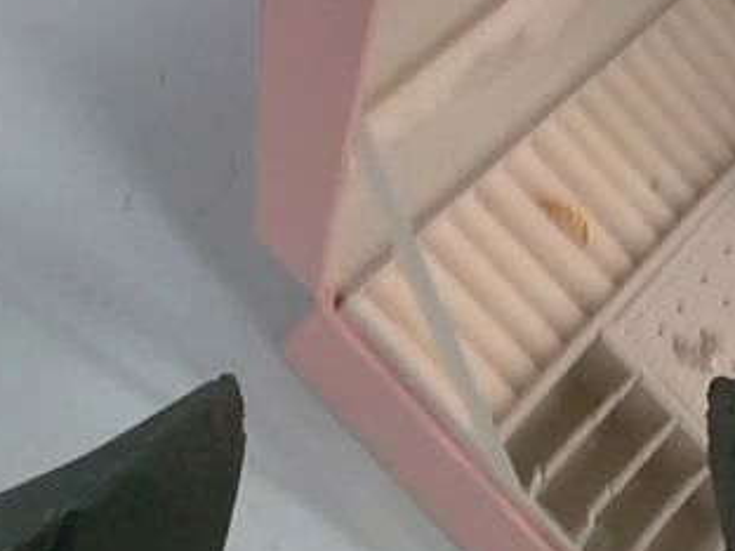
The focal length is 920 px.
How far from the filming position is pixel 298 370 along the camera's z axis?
0.342 metres

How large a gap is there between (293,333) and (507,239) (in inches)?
3.14

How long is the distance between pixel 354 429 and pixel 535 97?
13.5 centimetres

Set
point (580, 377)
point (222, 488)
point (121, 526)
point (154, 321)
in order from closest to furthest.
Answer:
1. point (121, 526)
2. point (222, 488)
3. point (580, 377)
4. point (154, 321)

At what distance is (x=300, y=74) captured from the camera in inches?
7.35

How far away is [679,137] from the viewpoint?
1.108ft

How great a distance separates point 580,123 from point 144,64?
16.6cm

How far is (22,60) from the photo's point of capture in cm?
35.1

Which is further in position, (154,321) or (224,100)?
(224,100)

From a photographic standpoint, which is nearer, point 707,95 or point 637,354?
point 637,354

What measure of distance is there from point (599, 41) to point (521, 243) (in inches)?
3.21

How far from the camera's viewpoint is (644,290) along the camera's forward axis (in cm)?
30.9

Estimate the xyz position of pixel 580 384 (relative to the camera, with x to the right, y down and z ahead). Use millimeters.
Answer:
(72, 37, 303)

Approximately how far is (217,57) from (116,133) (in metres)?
0.050

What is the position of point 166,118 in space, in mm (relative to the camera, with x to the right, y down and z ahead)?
(-75, -59, 359)

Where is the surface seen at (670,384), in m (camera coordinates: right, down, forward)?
(0.102, 0.037, 0.299)

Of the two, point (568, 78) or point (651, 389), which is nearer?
point (651, 389)

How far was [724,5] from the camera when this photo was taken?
0.360 metres

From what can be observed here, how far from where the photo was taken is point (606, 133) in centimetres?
33.2

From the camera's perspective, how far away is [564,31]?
0.317m

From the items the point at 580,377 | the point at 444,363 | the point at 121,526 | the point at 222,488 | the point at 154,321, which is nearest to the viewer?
the point at 121,526

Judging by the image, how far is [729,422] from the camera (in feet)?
0.432

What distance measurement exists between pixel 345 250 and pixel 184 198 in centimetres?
10.9
